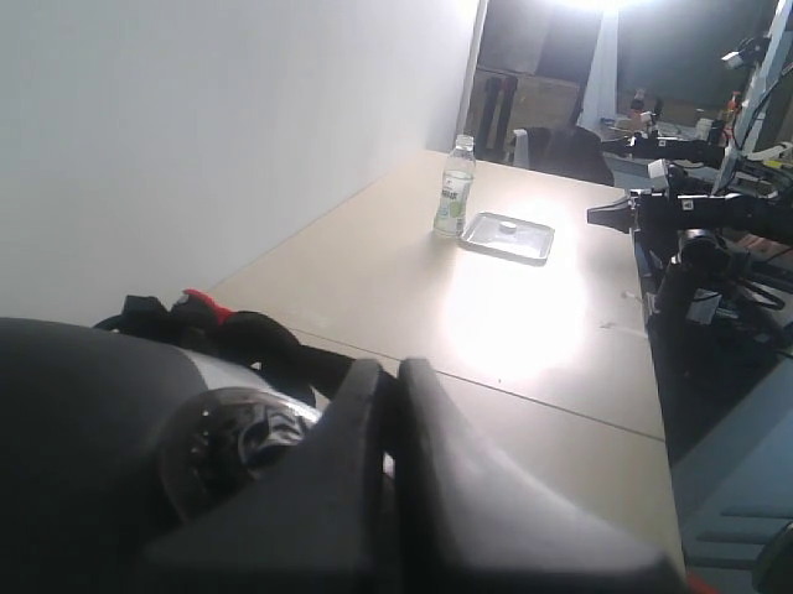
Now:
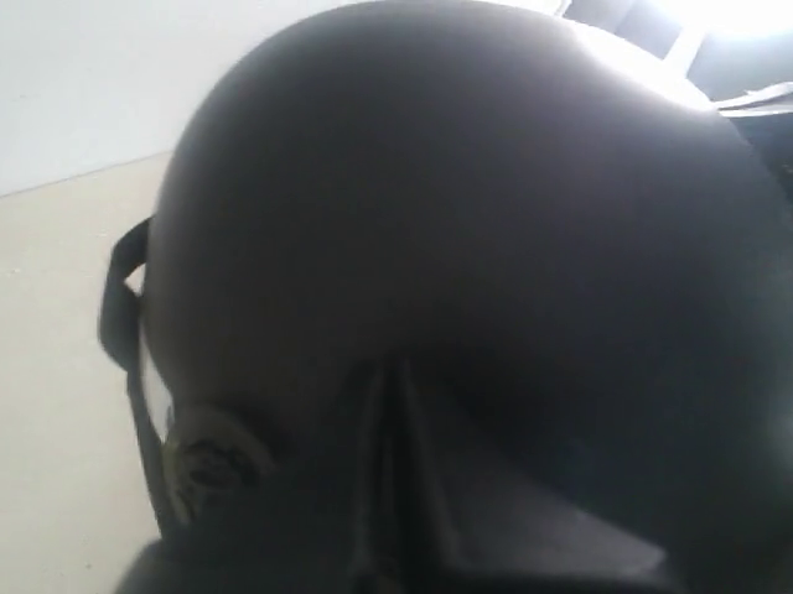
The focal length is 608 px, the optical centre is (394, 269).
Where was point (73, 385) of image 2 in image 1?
out of view
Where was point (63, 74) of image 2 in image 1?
out of view
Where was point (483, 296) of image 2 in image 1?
out of view
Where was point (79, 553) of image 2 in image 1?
out of view
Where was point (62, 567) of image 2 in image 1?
out of view
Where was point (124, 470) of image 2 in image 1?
out of view
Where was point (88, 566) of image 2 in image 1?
out of view
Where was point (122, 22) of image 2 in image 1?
out of view
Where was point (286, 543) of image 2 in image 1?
on the gripper
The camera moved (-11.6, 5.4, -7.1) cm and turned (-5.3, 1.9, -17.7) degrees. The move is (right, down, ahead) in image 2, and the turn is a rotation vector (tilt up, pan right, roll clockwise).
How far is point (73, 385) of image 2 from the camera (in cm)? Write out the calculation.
In image 1: out of view, so can't triangulate
Depth ~ 49.5 cm
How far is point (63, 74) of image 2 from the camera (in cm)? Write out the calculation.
In image 1: out of view, so can't triangulate
Depth ~ 59.8 cm
